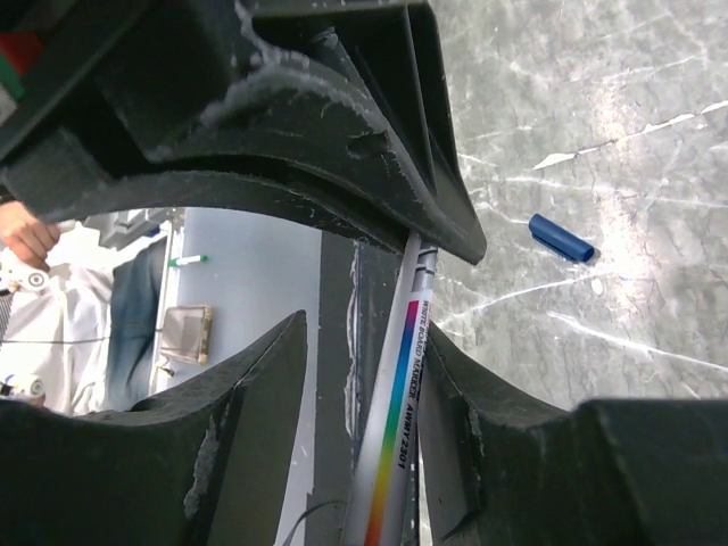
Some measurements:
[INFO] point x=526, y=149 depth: 302 millimetres.
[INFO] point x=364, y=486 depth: 82 millimetres.
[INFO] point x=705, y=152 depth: 226 millimetres.
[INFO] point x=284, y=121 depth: 66 millimetres.
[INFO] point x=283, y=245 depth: 498 millimetres.
